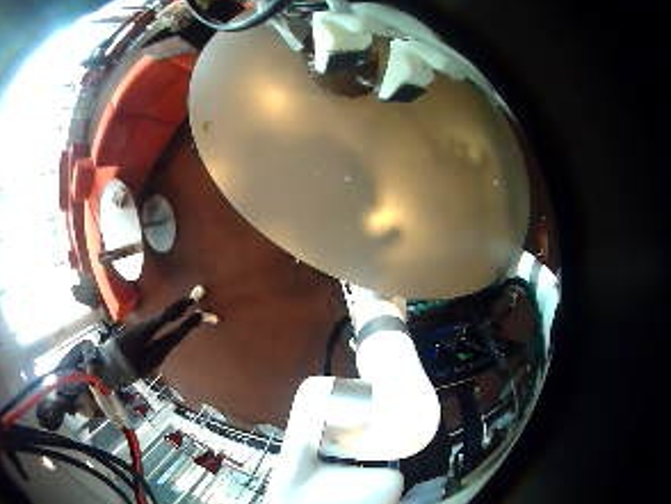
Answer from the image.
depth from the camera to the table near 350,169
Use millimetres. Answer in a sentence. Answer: The table near 350,169 sits 284 millimetres from the camera.
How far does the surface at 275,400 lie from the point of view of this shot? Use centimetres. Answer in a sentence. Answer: From where the picture was taken, the surface at 275,400 is about 151.2 centimetres away.
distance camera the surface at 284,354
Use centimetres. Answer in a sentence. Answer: The range from the camera to the surface at 284,354 is 132.2 centimetres.
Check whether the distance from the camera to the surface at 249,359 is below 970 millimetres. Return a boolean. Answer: False
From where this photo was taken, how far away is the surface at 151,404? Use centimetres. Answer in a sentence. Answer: The surface at 151,404 sits 129.2 centimetres from the camera.
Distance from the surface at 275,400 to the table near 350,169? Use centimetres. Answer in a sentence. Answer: Taking depth into account, the table near 350,169 and the surface at 275,400 are 234.9 centimetres apart.
